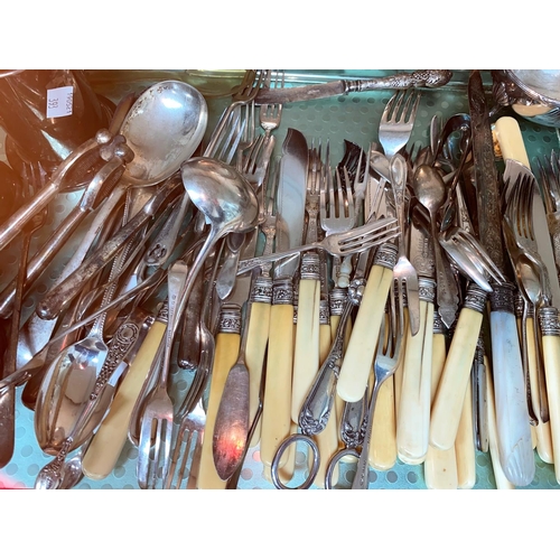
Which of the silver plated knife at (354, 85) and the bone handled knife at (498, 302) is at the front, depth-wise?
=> The bone handled knife.
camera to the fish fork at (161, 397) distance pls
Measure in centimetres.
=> 38.0 cm.
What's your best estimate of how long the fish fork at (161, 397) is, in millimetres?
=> 128 mm.
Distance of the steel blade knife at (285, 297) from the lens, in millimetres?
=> 414 mm.
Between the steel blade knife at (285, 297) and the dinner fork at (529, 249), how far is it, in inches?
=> 6.5 in.
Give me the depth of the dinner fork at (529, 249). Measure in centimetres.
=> 43.9 cm.
